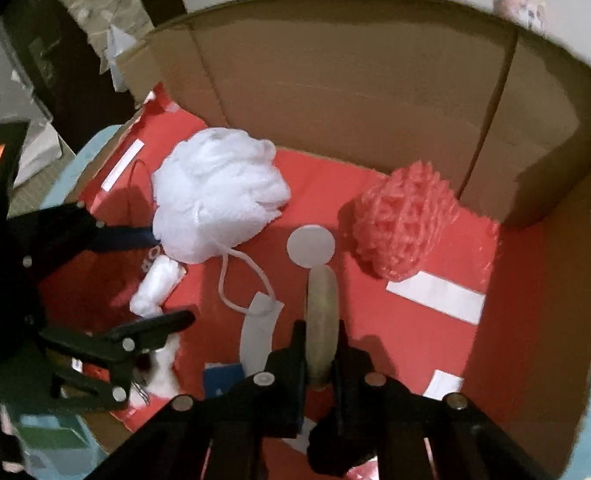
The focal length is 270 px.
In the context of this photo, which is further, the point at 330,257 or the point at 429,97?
the point at 330,257

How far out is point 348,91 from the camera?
0.484 feet

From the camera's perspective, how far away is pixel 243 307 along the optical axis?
162 mm

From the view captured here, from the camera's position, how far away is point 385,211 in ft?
0.381

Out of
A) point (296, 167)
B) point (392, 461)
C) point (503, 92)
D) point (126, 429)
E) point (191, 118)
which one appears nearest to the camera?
point (392, 461)

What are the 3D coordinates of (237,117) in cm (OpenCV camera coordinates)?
(-5.5, -11.2, 22.3)

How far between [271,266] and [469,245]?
0.450ft

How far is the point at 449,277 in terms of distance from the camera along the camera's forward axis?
149 mm

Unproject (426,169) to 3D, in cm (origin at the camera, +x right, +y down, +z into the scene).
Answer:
(7.5, -4.2, 13.7)

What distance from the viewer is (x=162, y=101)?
0.730 feet

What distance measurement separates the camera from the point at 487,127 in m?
0.111

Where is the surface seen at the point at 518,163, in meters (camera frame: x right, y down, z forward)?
(0.130, -0.049, 0.112)

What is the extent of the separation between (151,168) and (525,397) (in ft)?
1.073

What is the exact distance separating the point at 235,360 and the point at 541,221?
8.88 inches

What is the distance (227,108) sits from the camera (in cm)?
21.8

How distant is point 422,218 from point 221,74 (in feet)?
0.612

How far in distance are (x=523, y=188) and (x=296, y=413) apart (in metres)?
0.176

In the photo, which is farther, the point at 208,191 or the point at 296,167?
the point at 296,167

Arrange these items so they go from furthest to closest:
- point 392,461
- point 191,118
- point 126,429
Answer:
1. point 191,118
2. point 126,429
3. point 392,461

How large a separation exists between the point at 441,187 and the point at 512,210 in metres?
0.071

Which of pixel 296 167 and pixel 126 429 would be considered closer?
pixel 126 429

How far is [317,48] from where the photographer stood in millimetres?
130

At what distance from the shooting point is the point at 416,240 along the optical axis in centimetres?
11.3
